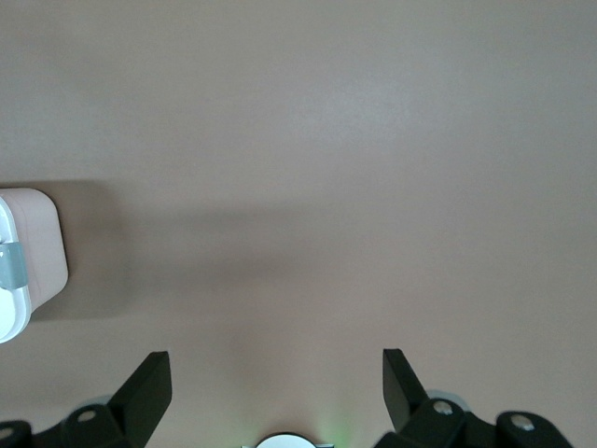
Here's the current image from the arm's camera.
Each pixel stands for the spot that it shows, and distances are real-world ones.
Q: What's the straight distance from the point at x=213, y=327 over to the point at x=535, y=183? Use a full sentence.
A: The Euclidean distance from the point at x=213, y=327 to the point at x=535, y=183 measures 24.5 inches.
Q: whats closer to the camera the point at x=98, y=31 or the point at x=512, y=330
Use a full sentence.
A: Between the point at x=98, y=31 and the point at x=512, y=330, the one closer to the camera is the point at x=98, y=31.
Q: What's the z-distance of the point at x=54, y=204 from the camera? Use a full sentence.
A: In this image, the depth of the point at x=54, y=204 is roughly 24.8 inches.
Q: Please estimate how far the point at x=308, y=135 lies from the point at x=155, y=144. Use a full sentence.
A: The direct distance between the point at x=308, y=135 and the point at x=155, y=144 works out to 10.2 inches.
Q: What is the distance between the camera and the point at x=155, y=144? Use a full sentence.
A: The z-distance from the camera to the point at x=155, y=144 is 23.9 inches.
Q: How much distance separates the camera from the point at x=308, y=135? Use a full sentence.
A: The distance from the camera to the point at x=308, y=135 is 23.6 inches.
Q: What depth would a depth sensor at the camera report for the point at x=213, y=327? Use a full sentence.
A: Along the camera's viewing axis, the point at x=213, y=327 is 26.4 inches out.
Q: Let me know the depth of the point at x=535, y=183. Use a full sentence.
A: From the lens, the point at x=535, y=183 is about 23.9 inches away.
